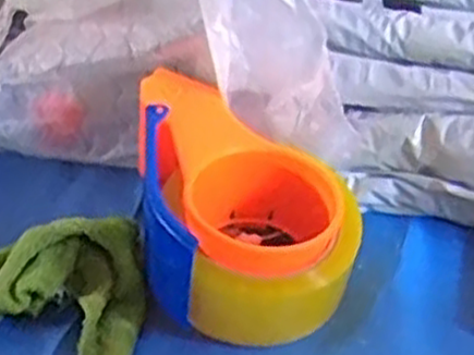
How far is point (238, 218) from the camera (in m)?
0.42
